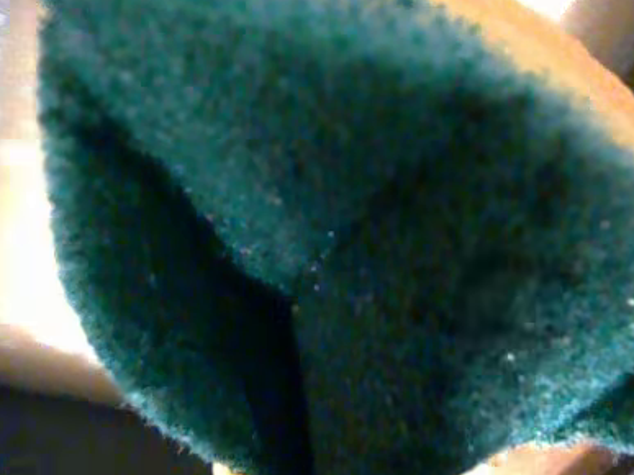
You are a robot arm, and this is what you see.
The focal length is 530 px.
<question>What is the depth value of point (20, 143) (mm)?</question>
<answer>I'd say 161 millimetres.</answer>
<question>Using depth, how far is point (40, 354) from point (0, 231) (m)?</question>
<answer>Around 0.055 metres.</answer>
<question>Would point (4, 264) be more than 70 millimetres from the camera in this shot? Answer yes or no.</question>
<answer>yes</answer>
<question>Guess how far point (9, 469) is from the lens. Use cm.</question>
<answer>Somewhere near 19.4 centimetres.</answer>
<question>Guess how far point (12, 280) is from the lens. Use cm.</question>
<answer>Somewhere near 18.7 centimetres.</answer>
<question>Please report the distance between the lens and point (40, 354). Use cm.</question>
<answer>Close to 20.7 centimetres.</answer>
